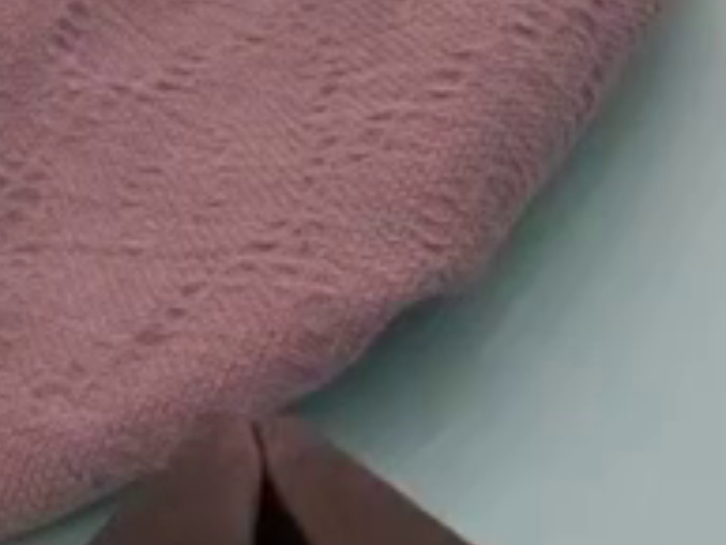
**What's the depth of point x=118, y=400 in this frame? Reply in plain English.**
Point x=118, y=400 sits about 23.3cm away.

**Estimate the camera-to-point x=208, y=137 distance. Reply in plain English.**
27.1cm or so.

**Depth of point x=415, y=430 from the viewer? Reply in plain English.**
Somewhere near 24.0cm.

